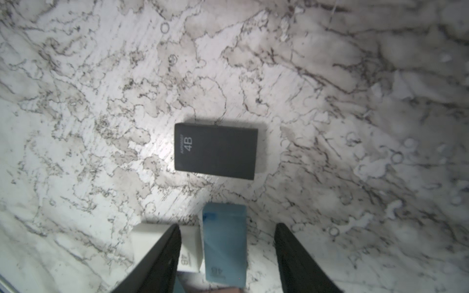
Input: Which way in the frame, right or left, does the white eraser @ column 147, row 233 need to be nudged to align with the gripper?
Output: right
Input: On the image's horizontal axis, does the white eraser @ column 147, row 233 fall left or right of the slate-blue block eraser @ column 223, row 217?
Output: left
Input: Assuming the fingertips can cover 8 cm in a straight line, is the black eraser @ column 214, row 150 too far for them to reach? Reply YES or NO.
Output: NO
Input: Take the slate-blue block eraser @ column 223, row 217 as the reference point: in the frame, is the black eraser @ column 214, row 150 up or down from it?
Output: up
Input: Given the black eraser @ column 214, row 150, is the white eraser @ column 147, row 233 down or up from it in the picture?
Output: down
